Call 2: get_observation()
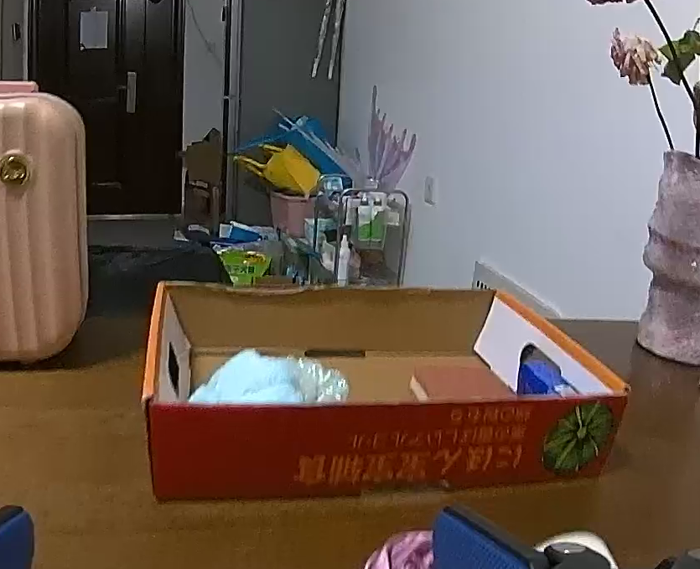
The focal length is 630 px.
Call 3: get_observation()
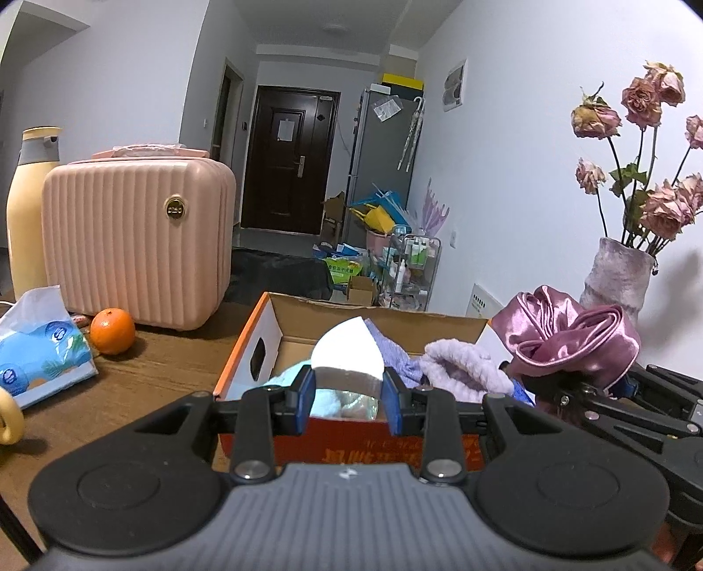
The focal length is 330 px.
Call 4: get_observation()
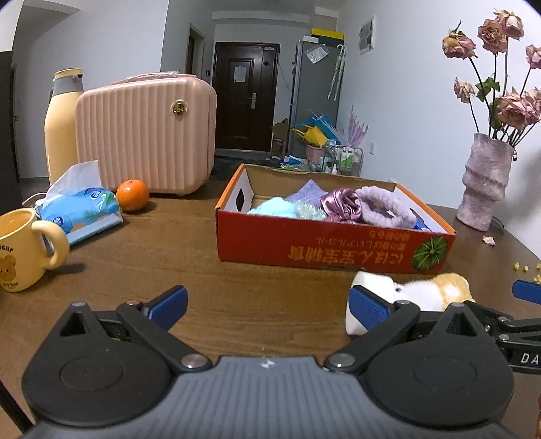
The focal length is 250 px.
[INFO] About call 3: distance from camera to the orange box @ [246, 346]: 31 centimeters
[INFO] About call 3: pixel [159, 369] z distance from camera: 34 centimeters
